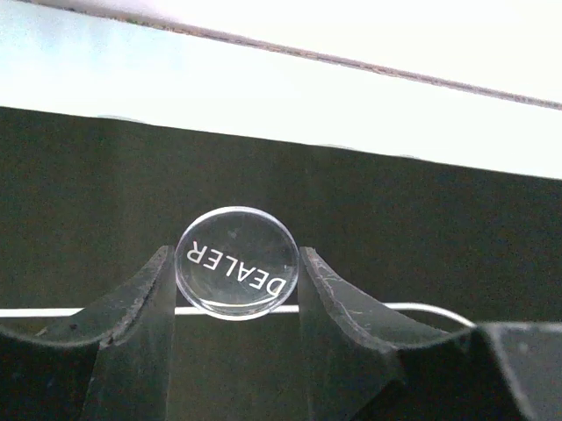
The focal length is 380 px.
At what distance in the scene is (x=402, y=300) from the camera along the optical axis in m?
0.307

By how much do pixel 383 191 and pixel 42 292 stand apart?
25.5 centimetres

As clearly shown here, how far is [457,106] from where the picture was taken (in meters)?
0.365

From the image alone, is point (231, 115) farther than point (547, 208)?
No

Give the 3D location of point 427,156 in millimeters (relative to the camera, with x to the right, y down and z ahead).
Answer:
(126, -47, 340)

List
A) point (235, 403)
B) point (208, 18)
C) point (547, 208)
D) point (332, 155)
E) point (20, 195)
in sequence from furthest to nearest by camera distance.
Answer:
point (547, 208), point (332, 155), point (208, 18), point (235, 403), point (20, 195)

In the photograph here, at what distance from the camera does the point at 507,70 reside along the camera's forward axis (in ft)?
1.186

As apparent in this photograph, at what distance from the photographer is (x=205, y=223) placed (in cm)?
14.7

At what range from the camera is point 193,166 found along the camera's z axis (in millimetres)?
256

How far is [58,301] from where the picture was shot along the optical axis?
0.211 m

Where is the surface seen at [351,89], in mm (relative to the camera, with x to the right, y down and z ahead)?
(58, -101, 320)

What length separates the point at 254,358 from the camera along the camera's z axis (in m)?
0.252

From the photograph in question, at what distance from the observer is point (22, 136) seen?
21.7 centimetres

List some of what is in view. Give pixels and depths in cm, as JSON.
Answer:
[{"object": "dealer disc", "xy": [237, 250], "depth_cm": 14.5}, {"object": "black mat", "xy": [5, 194], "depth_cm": 20.9}]

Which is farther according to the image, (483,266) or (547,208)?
(547,208)

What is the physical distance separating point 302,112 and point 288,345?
0.234m

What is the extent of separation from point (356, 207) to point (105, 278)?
0.190m

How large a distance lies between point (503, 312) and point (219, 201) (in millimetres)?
269
